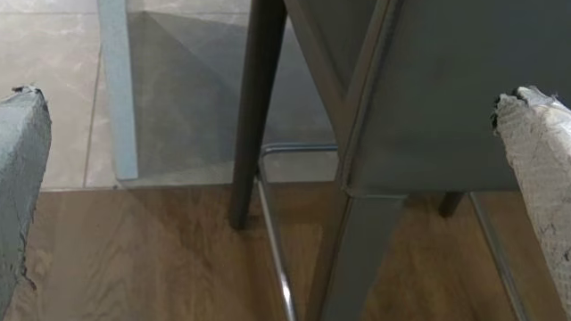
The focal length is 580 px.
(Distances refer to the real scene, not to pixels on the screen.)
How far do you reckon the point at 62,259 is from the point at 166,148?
The direct distance between the point at 62,259 and the point at 166,148 works out to 31.5 centimeters.

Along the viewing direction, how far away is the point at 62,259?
The depth of the point at 62,259 is 91.0 centimeters.

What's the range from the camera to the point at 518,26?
The distance from the camera to the point at 518,26 is 29.4 centimeters.

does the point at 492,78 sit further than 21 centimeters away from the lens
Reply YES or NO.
YES

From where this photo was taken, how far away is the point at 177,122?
Relative to the camera, the point at 177,122 sits at a depth of 118.5 centimeters.

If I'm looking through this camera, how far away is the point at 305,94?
Seen from the camera, the point at 305,94 lies at a depth of 131.0 centimeters.

